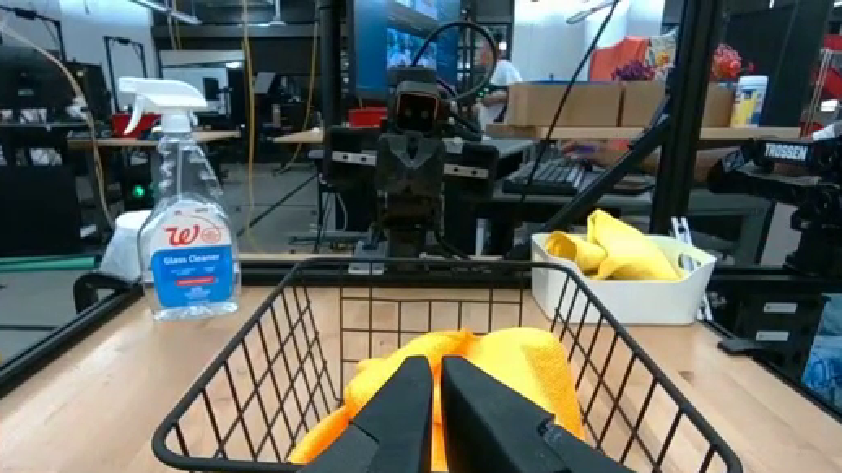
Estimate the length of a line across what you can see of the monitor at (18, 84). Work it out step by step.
Physical size: about 45.4 cm
Opposite edges: (18, 47), (18, 108)
Size in the image = 108 - 47 = 61 px
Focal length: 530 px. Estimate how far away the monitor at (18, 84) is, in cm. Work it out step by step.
Distance from the camera = focal length * physical size / size in the image = 530 * 45.4 / 61 = 394.5 cm
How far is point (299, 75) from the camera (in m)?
5.257
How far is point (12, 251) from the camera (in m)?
4.117
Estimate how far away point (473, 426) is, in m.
0.081
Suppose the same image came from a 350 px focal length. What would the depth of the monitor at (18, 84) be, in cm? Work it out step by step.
Distance from the camera = focal length * physical size / size in the image = 350 * 45.4 / 61 = 260.5 cm
